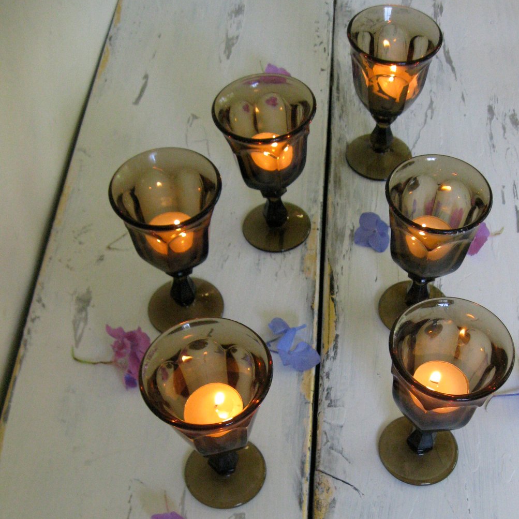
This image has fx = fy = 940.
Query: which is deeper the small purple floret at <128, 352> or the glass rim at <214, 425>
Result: the small purple floret
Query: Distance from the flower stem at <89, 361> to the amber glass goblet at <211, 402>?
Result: about 11.2cm
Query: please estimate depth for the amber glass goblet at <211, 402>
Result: about 62.7cm
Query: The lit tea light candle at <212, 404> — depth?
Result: about 62.6cm
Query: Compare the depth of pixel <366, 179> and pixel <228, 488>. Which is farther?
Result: pixel <366, 179>
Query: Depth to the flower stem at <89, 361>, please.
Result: about 68.2cm
